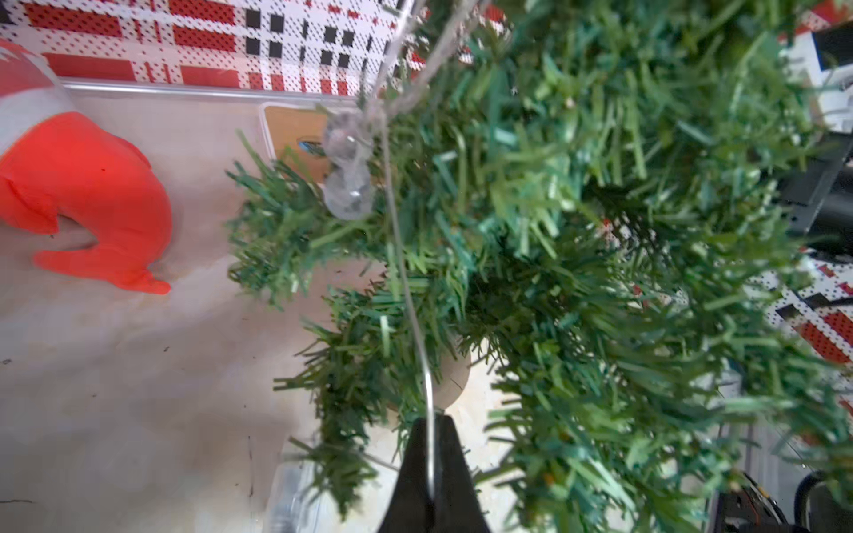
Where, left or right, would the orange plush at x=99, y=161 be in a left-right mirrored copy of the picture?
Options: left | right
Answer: right
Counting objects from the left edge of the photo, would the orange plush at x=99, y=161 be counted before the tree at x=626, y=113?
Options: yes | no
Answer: yes
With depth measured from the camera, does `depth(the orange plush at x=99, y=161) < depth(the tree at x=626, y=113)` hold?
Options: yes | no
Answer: no
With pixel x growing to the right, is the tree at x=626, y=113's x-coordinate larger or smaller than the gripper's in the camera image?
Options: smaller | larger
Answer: larger
